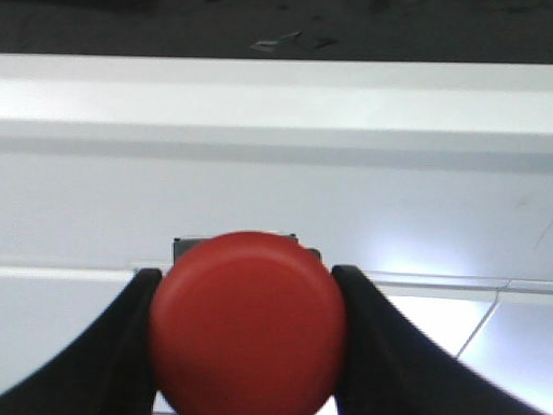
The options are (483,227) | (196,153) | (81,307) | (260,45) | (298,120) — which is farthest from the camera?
(81,307)

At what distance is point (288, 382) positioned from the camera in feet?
0.315

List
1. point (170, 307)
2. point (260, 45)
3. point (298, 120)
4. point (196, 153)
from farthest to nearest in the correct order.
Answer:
point (260, 45) → point (196, 153) → point (298, 120) → point (170, 307)

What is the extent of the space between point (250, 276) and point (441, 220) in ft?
1.177

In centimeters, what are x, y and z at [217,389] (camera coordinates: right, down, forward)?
(-1.0, 3.1, 9.5)

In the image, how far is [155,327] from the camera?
0.320 ft

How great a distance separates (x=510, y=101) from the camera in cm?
34.4

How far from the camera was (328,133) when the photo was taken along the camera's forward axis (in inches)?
13.62

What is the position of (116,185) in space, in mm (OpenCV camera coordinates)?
(-127, -17, 417)

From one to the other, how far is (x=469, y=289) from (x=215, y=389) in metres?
0.465

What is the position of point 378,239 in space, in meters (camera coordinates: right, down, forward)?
(0.086, 0.027, 0.456)

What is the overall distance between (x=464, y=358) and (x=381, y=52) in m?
0.424

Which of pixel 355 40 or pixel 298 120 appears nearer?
pixel 298 120

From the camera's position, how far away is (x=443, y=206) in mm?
413

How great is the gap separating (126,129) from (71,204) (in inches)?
5.22

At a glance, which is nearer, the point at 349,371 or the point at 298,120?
the point at 349,371

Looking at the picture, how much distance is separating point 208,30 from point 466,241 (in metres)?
0.272

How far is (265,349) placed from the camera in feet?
0.314

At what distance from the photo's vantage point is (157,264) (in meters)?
0.536

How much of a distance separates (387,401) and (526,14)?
43.3cm

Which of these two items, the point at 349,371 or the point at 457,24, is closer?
the point at 349,371

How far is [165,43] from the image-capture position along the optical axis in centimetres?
40.7

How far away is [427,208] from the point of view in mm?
415
